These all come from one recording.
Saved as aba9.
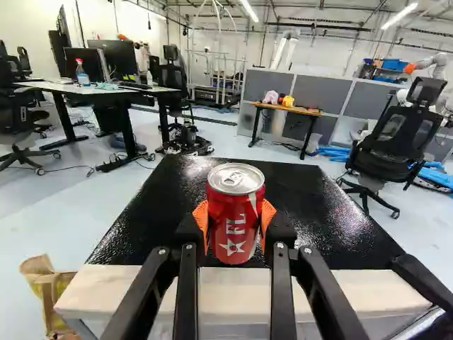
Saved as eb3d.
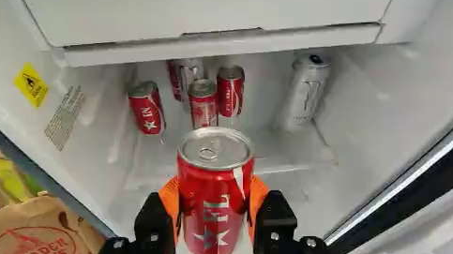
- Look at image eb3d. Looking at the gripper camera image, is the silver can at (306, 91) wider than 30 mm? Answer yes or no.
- Yes.
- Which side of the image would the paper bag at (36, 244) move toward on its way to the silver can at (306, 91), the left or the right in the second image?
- Right.
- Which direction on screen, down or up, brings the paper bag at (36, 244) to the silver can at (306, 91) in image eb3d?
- Up.
